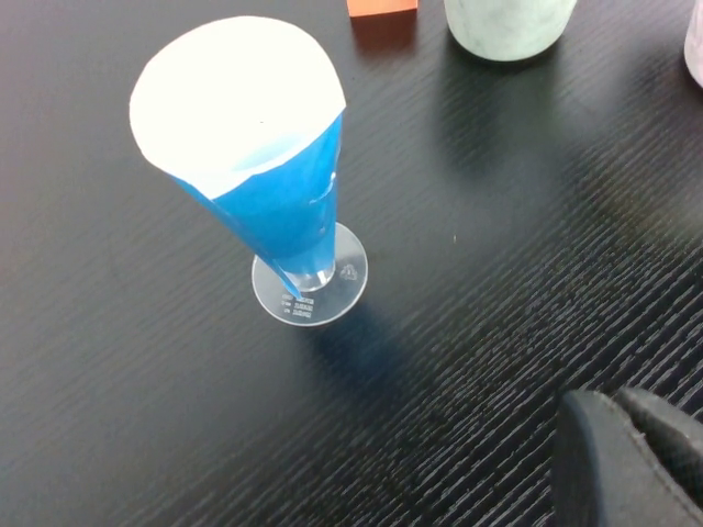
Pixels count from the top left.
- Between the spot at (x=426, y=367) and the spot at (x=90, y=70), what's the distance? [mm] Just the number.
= 261
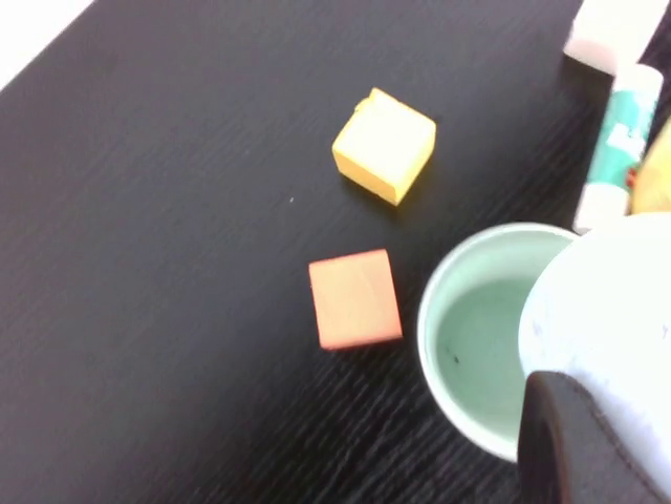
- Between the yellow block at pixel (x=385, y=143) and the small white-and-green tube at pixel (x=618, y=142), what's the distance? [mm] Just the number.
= 109
